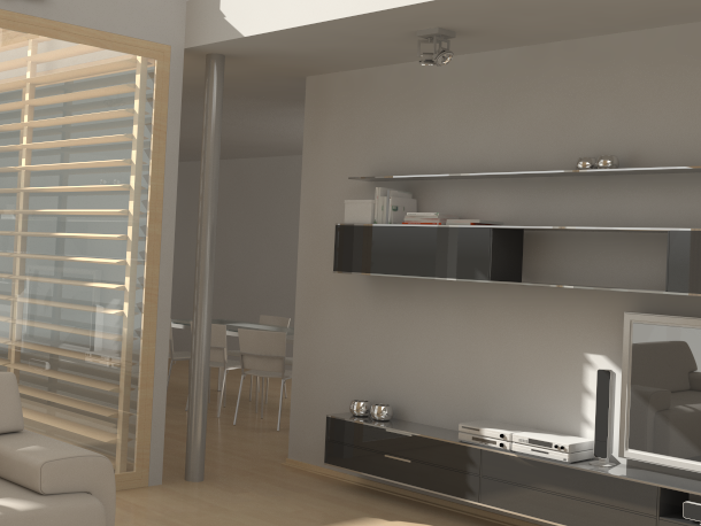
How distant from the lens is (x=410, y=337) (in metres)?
6.36

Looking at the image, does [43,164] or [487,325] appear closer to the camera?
[43,164]

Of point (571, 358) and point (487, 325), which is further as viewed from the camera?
point (487, 325)

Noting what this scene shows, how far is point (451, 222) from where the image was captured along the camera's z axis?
5.82 meters

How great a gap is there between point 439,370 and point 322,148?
1.77 metres

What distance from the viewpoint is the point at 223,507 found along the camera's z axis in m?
5.81

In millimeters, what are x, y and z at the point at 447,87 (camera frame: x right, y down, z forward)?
(588, -1066, 6206)

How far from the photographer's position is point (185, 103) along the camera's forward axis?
862cm

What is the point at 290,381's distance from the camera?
11.7 meters

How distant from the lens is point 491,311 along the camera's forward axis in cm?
594

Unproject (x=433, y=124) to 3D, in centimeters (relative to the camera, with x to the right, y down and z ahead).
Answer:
(51, -85, 627)

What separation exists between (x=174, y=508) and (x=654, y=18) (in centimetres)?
364

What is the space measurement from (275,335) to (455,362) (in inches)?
103

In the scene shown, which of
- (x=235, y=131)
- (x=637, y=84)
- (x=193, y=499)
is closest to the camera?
(x=637, y=84)

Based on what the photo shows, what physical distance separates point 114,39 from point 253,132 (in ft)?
15.2

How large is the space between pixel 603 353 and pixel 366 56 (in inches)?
90.7

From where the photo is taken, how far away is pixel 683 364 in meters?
5.05

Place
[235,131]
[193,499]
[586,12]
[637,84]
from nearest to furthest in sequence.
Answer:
[586,12], [637,84], [193,499], [235,131]

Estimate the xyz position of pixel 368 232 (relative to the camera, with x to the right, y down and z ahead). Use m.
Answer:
(0.11, -0.19, 6.22)

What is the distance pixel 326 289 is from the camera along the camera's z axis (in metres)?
6.87

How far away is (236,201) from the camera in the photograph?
1348 centimetres

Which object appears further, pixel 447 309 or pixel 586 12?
pixel 447 309

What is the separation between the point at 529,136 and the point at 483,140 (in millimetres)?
315
